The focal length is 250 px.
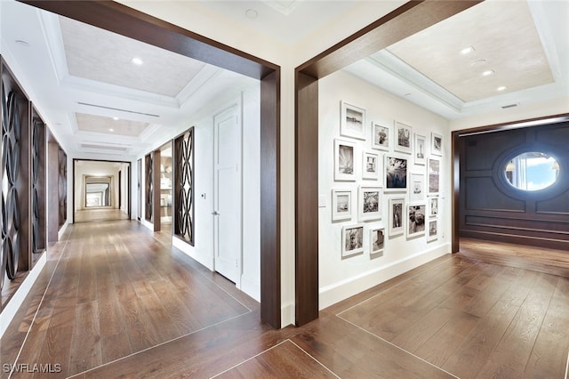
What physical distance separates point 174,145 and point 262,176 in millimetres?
4009

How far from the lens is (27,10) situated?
192 centimetres

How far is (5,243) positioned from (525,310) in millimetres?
5676

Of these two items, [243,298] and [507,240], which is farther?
[507,240]

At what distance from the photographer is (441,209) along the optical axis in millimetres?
4895

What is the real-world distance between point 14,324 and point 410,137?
5.34 m

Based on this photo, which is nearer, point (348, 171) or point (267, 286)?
point (267, 286)

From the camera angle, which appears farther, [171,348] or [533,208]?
[533,208]

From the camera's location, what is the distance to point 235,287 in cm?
331

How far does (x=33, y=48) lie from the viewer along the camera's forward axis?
2443mm

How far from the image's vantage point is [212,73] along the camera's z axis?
311 cm

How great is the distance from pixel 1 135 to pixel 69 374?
220cm

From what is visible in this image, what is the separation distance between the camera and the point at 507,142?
6.14 metres

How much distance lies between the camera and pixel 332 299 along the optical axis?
284 cm

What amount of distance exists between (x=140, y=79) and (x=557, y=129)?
819 centimetres

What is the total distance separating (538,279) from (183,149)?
6394mm

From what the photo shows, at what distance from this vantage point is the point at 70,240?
614 centimetres

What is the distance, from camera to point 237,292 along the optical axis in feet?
10.4

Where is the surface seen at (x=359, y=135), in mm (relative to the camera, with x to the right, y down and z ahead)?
(963, -690, 3217)

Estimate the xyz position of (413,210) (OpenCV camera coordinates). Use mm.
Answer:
(2129, 344, 4129)

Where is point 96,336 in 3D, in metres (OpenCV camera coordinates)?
(-1.66, 1.30, 2.21)

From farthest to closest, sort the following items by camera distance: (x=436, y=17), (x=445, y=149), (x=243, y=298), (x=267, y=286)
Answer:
(x=445, y=149), (x=243, y=298), (x=267, y=286), (x=436, y=17)

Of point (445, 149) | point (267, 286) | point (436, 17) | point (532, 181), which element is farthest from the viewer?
point (532, 181)
